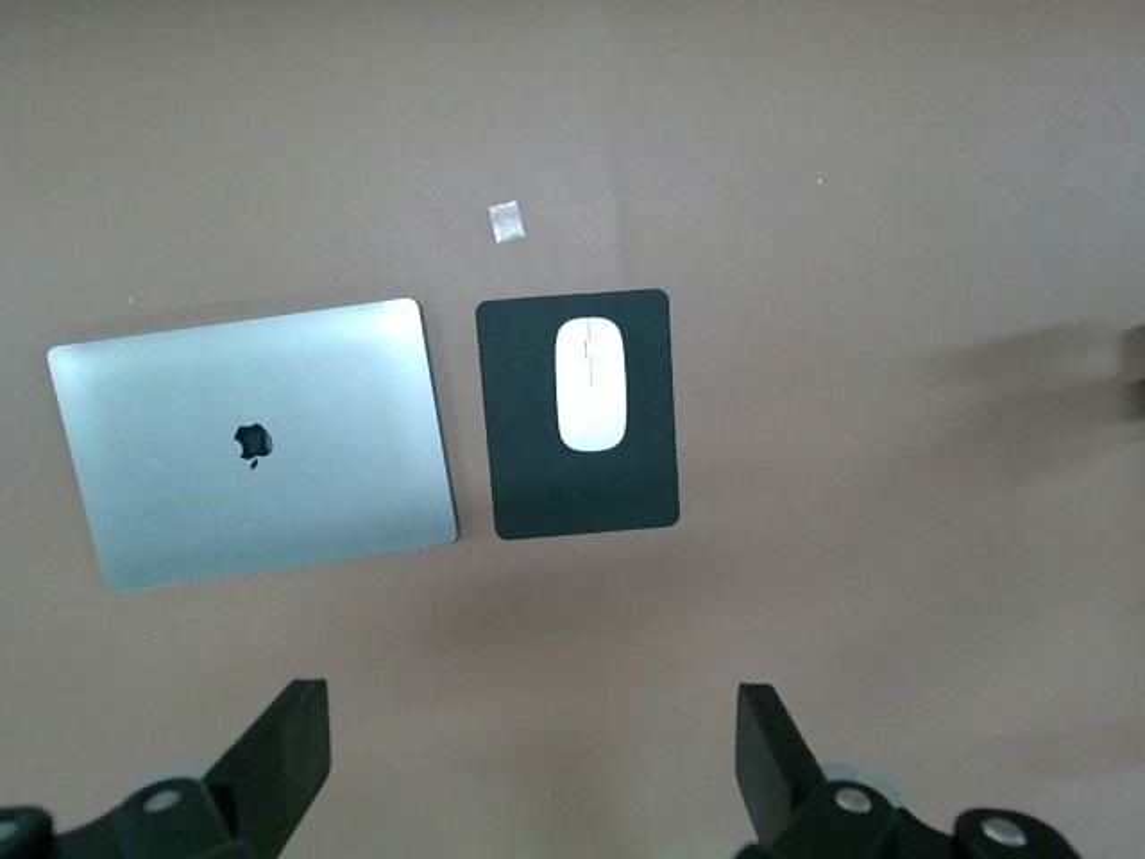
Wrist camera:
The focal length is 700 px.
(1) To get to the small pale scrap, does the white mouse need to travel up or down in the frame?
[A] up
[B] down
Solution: A
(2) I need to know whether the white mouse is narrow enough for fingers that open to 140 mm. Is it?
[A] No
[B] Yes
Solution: B
